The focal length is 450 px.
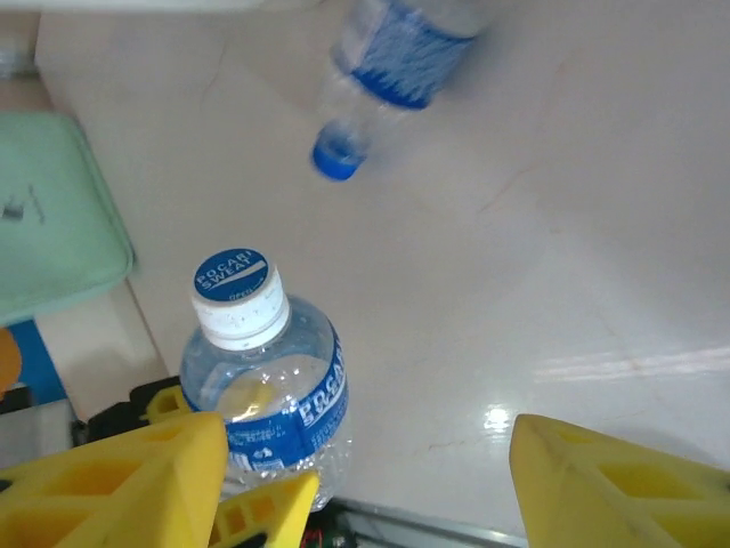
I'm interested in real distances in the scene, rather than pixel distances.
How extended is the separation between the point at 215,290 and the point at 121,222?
0.59m

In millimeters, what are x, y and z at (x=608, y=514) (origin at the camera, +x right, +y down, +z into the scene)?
(33, 32, 59)

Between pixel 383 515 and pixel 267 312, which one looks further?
pixel 383 515

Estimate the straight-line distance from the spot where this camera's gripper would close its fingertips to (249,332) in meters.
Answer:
0.07

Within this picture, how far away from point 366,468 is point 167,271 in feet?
1.20

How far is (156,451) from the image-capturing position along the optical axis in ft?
0.24

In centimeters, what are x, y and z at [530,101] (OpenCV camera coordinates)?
(8.1, -8.3, 21.4)

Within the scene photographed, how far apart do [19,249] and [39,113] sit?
197 millimetres

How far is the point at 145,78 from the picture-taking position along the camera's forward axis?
0.47 metres

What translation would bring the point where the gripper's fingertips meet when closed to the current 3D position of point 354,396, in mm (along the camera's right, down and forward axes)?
(-9, 72, 294)

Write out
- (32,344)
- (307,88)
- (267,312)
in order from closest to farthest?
(267,312), (307,88), (32,344)

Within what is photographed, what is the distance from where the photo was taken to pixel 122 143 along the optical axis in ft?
1.85

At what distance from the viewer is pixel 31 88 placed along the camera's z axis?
0.72 m

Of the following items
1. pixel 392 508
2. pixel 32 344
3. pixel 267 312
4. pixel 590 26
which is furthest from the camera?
pixel 32 344

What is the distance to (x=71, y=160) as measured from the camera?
0.62 metres

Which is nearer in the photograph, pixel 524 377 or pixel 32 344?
pixel 524 377

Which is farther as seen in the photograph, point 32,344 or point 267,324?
point 32,344

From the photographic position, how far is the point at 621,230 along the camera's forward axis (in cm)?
20.5

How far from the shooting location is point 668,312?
202 millimetres

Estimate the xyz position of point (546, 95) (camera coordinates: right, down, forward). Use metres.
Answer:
(0.086, -0.084, 0.208)

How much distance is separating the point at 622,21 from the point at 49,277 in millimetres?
649

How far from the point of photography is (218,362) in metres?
0.16

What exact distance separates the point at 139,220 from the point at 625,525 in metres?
0.65

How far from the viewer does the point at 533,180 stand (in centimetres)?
22.5

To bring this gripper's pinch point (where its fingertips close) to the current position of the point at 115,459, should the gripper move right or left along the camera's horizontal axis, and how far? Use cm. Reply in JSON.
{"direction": "left", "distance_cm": 4.1}

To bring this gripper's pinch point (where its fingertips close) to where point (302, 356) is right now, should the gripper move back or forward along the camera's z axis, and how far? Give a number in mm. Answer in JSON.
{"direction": "forward", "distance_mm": 69}
